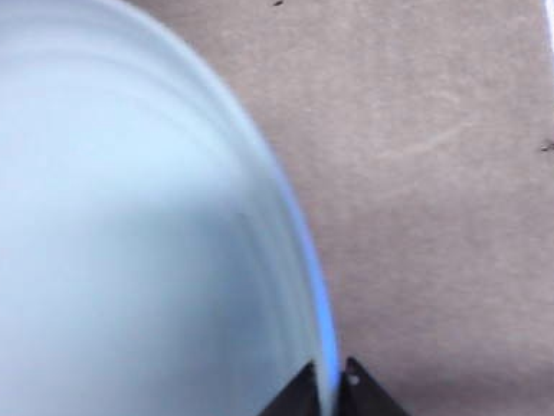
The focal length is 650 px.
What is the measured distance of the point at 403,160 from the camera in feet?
0.974

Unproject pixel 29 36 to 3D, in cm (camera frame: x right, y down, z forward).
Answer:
(-6.7, -4.6, 18.9)

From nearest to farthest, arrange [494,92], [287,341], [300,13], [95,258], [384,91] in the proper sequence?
[287,341] < [95,258] < [494,92] < [384,91] < [300,13]

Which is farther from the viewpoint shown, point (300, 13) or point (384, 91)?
point (300, 13)

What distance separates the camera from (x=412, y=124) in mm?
298

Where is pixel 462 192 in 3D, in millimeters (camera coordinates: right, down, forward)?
(81, -7, 280)

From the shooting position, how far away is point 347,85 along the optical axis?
0.318 metres

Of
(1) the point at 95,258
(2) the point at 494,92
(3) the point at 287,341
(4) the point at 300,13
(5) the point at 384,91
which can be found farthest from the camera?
(4) the point at 300,13

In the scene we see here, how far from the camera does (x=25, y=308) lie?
0.191 meters

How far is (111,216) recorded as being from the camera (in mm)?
183

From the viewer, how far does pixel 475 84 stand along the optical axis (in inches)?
11.25

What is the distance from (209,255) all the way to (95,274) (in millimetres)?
36

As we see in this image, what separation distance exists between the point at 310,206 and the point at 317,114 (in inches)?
1.81

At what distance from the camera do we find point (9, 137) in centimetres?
19.2

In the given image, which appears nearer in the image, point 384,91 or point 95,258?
point 95,258

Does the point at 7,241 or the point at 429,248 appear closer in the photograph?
the point at 7,241

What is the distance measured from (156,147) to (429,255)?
149 millimetres

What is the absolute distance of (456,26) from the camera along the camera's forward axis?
0.967ft

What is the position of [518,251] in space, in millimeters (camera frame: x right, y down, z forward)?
(100, 18, 264)

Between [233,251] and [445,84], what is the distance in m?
0.166

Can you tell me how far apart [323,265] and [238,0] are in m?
0.153

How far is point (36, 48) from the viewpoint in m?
0.189

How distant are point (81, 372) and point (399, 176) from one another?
6.65 inches
